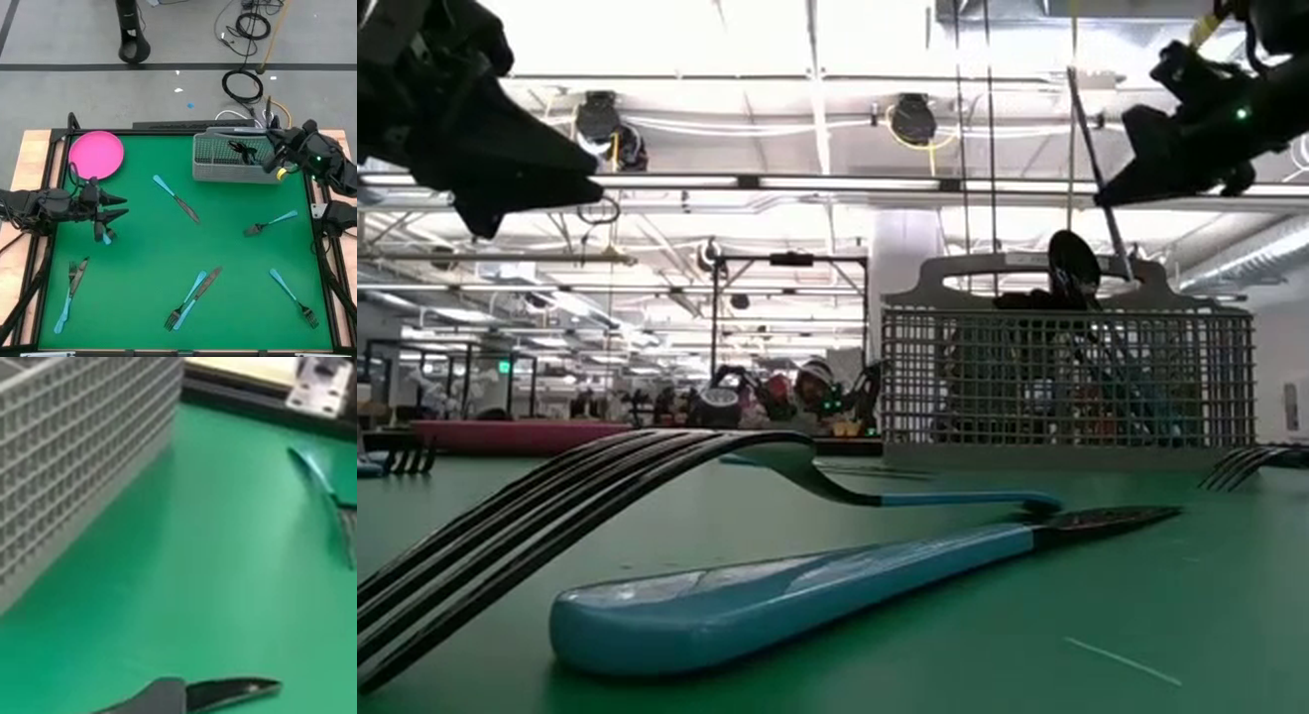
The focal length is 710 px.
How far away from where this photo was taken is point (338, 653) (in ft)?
1.326

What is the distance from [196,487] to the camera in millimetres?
560

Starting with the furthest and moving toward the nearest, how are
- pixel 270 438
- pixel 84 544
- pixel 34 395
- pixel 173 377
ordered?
pixel 270 438 → pixel 173 377 → pixel 84 544 → pixel 34 395

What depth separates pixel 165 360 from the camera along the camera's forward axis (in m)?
0.545

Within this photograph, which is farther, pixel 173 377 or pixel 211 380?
pixel 211 380

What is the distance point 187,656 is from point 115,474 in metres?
0.173

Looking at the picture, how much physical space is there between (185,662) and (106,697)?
0.051 meters

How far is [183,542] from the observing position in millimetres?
491

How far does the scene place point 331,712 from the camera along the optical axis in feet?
1.187

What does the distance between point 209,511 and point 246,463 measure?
98 millimetres

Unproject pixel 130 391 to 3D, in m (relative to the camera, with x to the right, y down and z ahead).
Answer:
(-0.031, -0.097, 0.491)

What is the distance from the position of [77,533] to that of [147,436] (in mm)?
118

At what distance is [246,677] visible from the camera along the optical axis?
0.374 m

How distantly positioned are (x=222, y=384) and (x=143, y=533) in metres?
0.296

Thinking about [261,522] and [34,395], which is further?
[261,522]

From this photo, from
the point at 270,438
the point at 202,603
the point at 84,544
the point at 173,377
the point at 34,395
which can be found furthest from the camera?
the point at 270,438

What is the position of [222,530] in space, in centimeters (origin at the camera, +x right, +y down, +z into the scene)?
(3.2, -0.3, 50.8)

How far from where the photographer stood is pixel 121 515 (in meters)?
0.510

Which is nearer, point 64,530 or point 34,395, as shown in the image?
point 34,395

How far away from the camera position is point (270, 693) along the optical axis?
1.215 feet

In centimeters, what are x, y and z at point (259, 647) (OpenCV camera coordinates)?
(4.7, 6.4, 40.3)

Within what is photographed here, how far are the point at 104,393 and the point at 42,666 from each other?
0.587 feet

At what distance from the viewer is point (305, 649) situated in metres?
0.405
